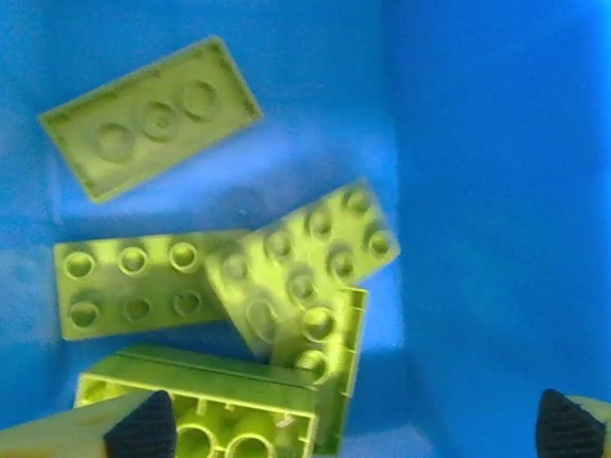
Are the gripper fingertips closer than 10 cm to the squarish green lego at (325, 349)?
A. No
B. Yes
B
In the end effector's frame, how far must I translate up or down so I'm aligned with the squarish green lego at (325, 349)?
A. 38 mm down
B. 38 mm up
A
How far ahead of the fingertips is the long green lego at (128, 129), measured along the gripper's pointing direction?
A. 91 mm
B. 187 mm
A
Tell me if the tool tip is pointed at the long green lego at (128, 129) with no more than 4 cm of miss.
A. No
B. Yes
A
